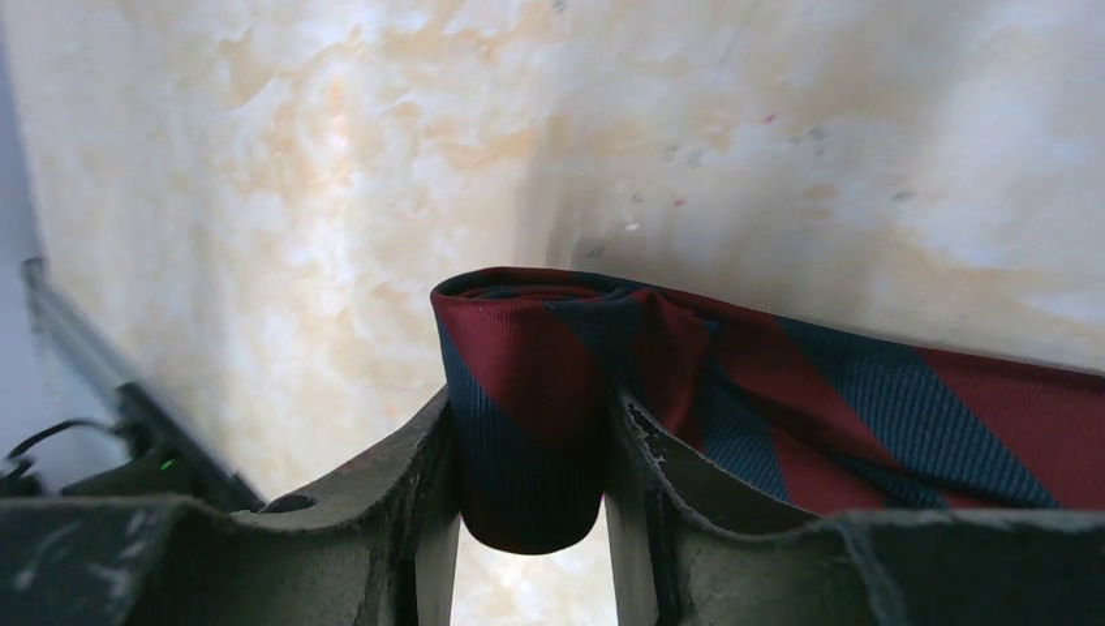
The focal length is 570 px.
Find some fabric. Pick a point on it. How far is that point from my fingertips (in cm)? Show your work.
Where the fingertips would meet: pixel (537, 394), depth ≈ 14.9 cm
Fabric: pixel (850, 420), depth ≈ 12.7 cm
Forward = object depth - fingertip depth = 12.7 - 14.9 = -2.2 cm
Right of the fingertips ≈ 7.1 cm
Down from the fingertips ≈ 0.3 cm
Total distance = √(forward² + right² + down²) = √((-2.2)² + 7.1² + 0.3²) = 7.4 cm
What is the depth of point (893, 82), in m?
0.114
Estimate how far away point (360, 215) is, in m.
0.222
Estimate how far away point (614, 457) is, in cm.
11.8
